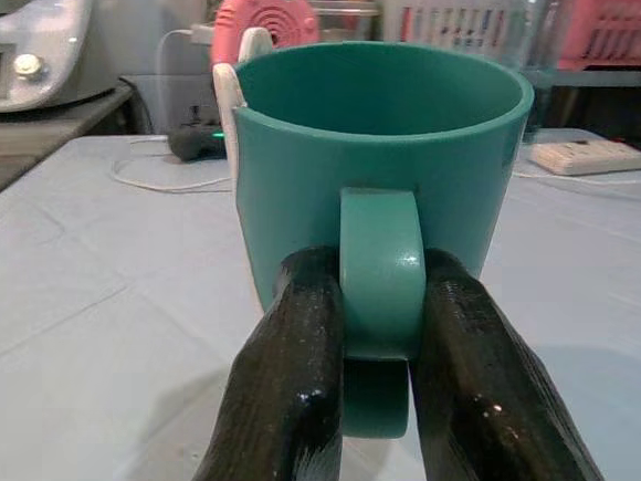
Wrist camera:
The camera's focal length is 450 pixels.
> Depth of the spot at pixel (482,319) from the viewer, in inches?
2.6
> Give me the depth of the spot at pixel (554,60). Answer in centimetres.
58.1
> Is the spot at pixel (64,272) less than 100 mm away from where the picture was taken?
No
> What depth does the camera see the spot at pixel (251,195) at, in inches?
4.3
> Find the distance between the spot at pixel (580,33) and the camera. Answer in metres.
0.600
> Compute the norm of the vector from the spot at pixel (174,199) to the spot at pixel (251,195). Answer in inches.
13.1
